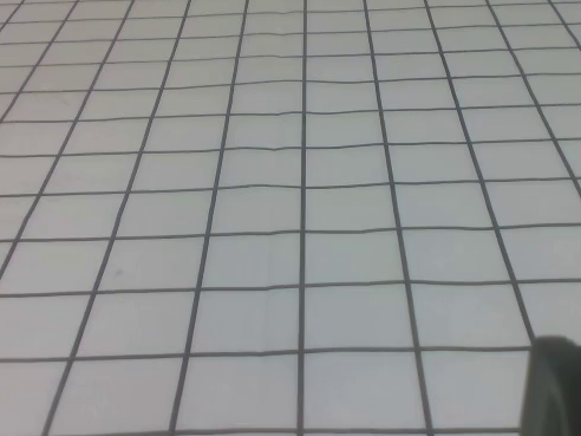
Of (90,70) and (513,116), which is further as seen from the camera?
(90,70)

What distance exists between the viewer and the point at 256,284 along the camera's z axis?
35.3 cm

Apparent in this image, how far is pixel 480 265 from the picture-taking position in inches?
14.01

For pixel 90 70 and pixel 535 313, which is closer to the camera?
pixel 535 313

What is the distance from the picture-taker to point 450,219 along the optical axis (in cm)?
38.6

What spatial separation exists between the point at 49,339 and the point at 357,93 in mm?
272

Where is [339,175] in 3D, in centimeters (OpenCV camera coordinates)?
(2.9, -2.5, 42.3)

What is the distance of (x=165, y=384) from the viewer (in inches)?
12.11

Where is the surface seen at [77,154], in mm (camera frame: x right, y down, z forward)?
(-134, -40, 455)

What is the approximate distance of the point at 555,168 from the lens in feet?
1.370

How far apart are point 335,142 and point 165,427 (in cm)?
22.4

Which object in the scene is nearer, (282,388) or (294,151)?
(282,388)

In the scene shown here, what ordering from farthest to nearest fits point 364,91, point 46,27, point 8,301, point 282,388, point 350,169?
point 46,27 → point 364,91 → point 350,169 → point 8,301 → point 282,388

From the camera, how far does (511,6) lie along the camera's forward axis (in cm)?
59.8

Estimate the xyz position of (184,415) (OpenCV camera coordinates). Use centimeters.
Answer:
(-4.4, 8.2, 29.5)

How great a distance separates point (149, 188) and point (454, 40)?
0.275m

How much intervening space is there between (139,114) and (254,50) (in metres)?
0.118

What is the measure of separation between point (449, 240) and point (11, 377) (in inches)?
8.73

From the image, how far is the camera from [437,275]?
0.352m

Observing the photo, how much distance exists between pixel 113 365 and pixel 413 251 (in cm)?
15.9

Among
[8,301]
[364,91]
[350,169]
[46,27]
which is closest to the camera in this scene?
[8,301]

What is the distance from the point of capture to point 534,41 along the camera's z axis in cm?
54.7

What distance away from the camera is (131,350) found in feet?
1.060
